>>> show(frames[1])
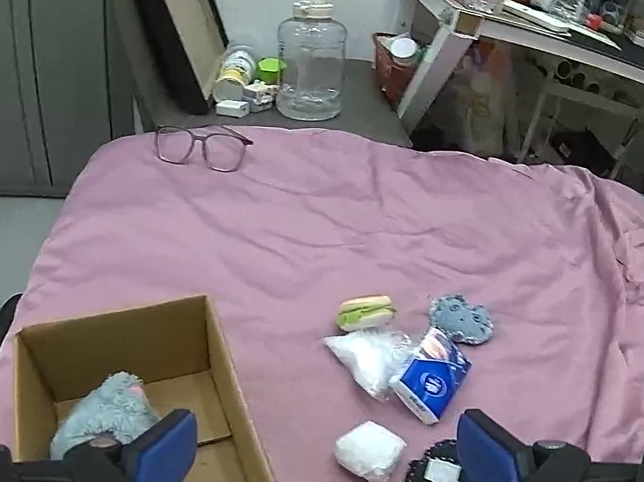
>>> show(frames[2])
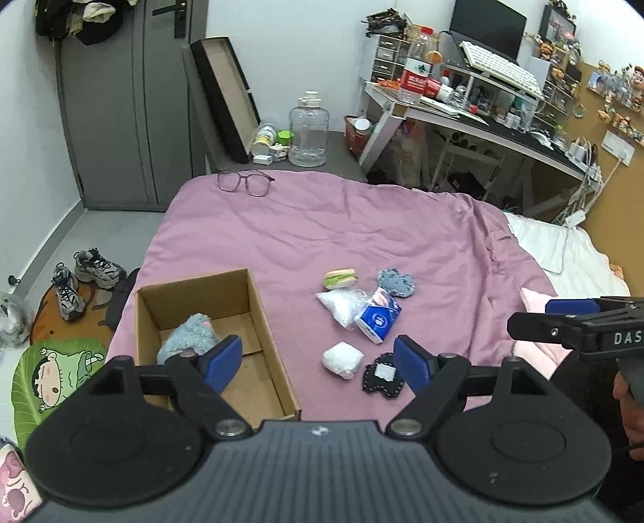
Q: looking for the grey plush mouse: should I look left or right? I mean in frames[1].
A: left
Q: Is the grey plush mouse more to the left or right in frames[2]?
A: left
